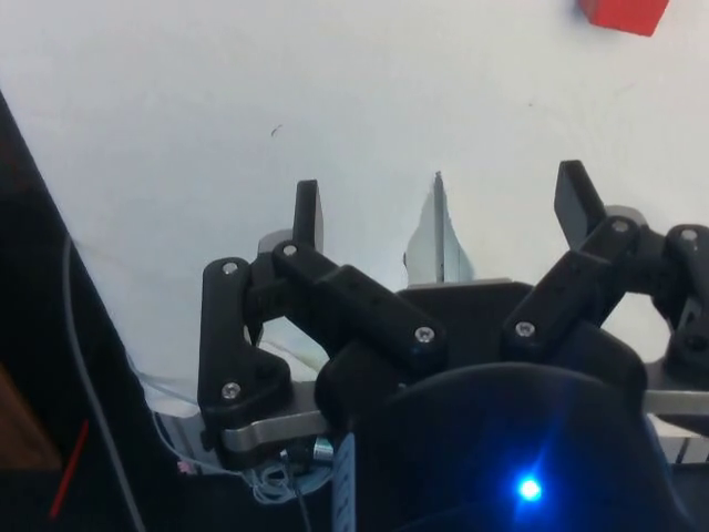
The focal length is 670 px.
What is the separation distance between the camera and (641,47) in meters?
0.550

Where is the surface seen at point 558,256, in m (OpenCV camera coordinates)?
(0.208, -0.022, 0.696)

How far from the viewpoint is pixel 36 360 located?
1198 millimetres

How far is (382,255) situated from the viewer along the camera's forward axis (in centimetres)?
70.7

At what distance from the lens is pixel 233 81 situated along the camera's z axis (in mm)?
584

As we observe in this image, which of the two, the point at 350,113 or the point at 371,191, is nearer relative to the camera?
the point at 350,113

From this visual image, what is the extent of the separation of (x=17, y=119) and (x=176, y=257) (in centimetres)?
19.9

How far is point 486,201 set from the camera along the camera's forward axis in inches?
25.83

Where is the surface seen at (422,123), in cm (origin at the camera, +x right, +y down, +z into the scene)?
(5.9, -13.8, 60.3)

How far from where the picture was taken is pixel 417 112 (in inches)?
23.45

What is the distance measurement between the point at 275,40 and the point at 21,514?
2.782 feet

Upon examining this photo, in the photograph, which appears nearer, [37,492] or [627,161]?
[627,161]

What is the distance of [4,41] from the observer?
56.9cm

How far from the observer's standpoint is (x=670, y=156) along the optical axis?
616 millimetres

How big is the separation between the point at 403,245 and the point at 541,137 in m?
0.173

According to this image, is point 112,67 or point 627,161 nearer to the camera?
point 112,67

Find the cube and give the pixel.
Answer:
[623, 10]

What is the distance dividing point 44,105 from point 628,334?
65.0cm
